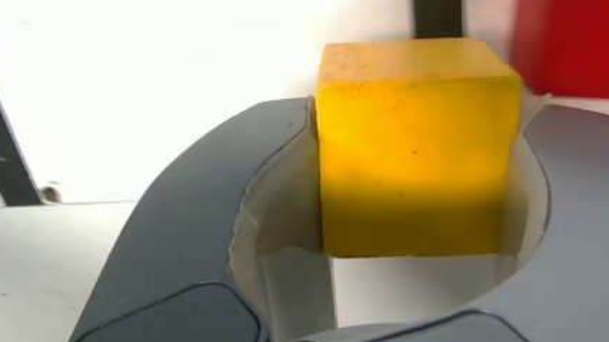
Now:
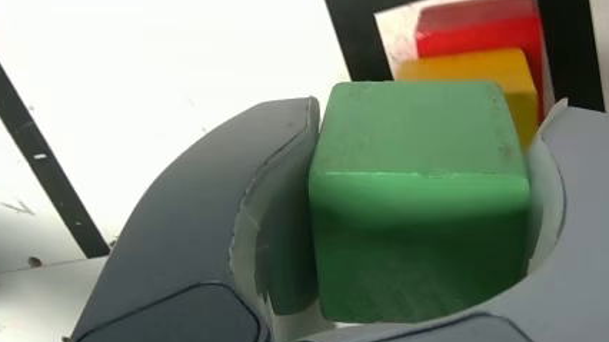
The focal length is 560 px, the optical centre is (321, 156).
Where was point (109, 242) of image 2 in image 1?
[40, 188]
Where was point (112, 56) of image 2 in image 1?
out of view
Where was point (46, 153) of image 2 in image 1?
out of view
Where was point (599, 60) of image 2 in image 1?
out of view
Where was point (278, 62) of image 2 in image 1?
out of view
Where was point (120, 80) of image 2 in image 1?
out of view
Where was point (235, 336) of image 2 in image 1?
on the gripper
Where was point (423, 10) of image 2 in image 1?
out of view
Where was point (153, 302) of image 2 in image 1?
on the gripper
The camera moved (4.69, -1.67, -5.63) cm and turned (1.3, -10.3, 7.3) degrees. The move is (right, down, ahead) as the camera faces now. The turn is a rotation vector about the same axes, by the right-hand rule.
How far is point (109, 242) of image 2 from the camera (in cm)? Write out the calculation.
Same point in image 1: (40, 188)
Lens distortion: small
Corrected for the turn = (40, 188) rotated by (-1.3, 10.3, -7.3) degrees = (163, 225)
Parallax in x = 163 − 109 = 54 px
Pixels from centre = 163 − 321 = -158 px
Depth = (focal length × move right − pixels from centre × move ahead) ÷ parallax = (560 × 4.69 − (-158) × (-5.63)) ÷ 54 = (2626.4 − 889.54) ÷ 54 = 1736.86 ÷ 54 = 32.2 cm
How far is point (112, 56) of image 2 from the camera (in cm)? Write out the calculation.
Same point in image 1: out of view, so can't triangulate
Estimated depth ≈ 26.3 cm
